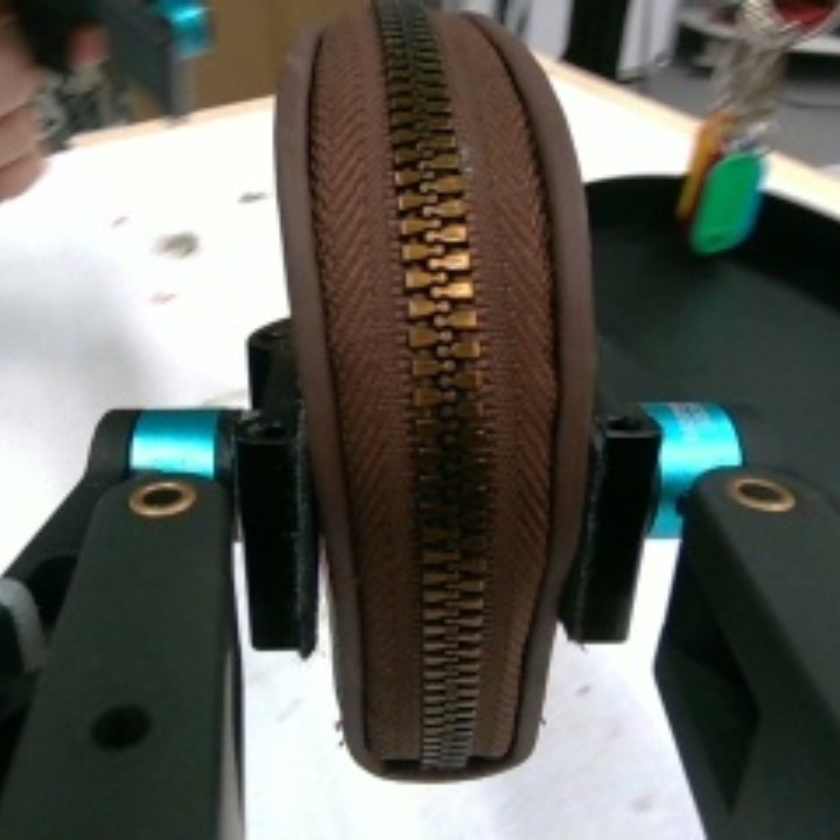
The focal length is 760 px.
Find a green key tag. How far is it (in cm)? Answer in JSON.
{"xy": [729, 201], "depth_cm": 34.8}
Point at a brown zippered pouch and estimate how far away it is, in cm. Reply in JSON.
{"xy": [432, 187], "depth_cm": 7.6}
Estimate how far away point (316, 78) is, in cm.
8.4
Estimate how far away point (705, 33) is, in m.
2.676
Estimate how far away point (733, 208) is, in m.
0.350
